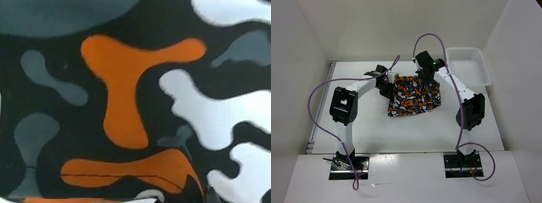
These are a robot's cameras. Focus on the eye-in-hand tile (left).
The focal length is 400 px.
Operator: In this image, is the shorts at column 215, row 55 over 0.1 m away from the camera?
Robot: yep
